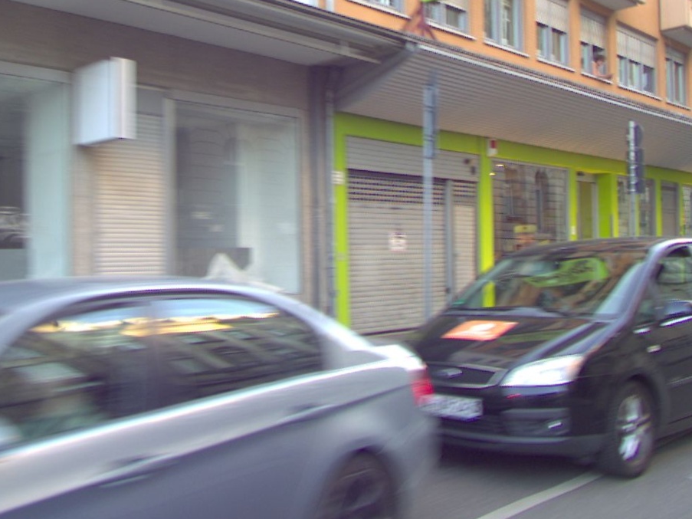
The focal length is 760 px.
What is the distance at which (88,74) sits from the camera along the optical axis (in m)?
7.73

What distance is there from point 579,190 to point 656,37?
6107 millimetres

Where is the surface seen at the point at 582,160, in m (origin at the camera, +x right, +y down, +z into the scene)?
(4.94, -2.06, 17.51)

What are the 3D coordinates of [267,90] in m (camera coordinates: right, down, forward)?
(-1.07, -2.21, 10.21)

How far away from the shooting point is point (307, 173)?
35.6 ft

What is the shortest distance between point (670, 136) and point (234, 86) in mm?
12368

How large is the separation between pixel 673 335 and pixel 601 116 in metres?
10.5

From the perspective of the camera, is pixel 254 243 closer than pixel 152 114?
No

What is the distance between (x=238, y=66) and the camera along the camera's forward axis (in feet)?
32.2

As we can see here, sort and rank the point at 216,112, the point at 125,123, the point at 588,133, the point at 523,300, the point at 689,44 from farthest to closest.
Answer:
the point at 689,44 > the point at 588,133 > the point at 216,112 > the point at 125,123 > the point at 523,300

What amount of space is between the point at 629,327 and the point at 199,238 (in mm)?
7422

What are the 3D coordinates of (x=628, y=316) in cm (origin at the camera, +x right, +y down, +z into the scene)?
(188, 36, 566)

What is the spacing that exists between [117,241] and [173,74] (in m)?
2.11

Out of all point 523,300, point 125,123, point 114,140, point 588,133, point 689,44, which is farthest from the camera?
point 689,44

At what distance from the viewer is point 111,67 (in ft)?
24.4

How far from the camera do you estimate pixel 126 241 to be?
850 centimetres

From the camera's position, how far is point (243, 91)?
388 inches

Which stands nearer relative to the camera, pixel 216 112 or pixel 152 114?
pixel 152 114

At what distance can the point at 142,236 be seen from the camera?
867cm

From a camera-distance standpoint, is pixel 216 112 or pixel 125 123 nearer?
pixel 125 123

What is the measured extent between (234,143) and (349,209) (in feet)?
6.48

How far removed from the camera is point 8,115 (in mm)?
9882

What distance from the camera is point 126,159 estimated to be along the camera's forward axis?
8507 millimetres
